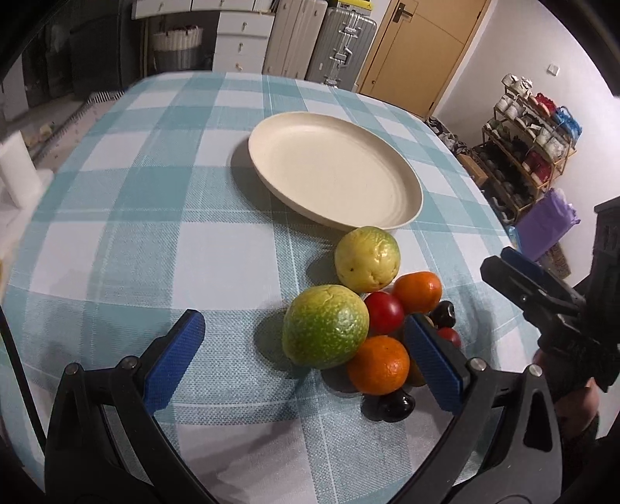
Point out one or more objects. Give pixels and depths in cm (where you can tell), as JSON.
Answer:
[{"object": "yellow-green guava", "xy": [367, 259], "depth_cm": 16.3}, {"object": "green guava", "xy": [326, 326], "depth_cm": 12.6}, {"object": "shoe rack", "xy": [531, 155]}, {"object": "empty cream plate", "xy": [333, 171], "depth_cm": 28.2}]

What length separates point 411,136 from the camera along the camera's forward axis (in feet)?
1.52

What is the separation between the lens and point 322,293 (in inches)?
5.50

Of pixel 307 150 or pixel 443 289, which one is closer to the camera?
pixel 443 289

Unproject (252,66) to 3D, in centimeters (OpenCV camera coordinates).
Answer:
(-38.6, -130.3, 137.2)

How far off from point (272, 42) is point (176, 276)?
5.889 ft

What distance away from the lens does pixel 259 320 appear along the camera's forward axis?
0.16 m

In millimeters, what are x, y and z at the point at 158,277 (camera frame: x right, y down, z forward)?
(-112, 27, 158)

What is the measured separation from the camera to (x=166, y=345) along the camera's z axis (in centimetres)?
7.4

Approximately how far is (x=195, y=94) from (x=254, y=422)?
18.52 inches

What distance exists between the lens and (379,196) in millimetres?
279

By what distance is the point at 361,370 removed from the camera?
13.3 centimetres

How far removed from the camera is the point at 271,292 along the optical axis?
0.18 m

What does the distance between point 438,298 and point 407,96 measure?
280.8 cm

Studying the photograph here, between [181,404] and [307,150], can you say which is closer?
[181,404]

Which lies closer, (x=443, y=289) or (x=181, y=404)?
(x=181, y=404)

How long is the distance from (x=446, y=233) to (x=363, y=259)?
0.20 metres

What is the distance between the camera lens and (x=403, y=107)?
226.2 centimetres
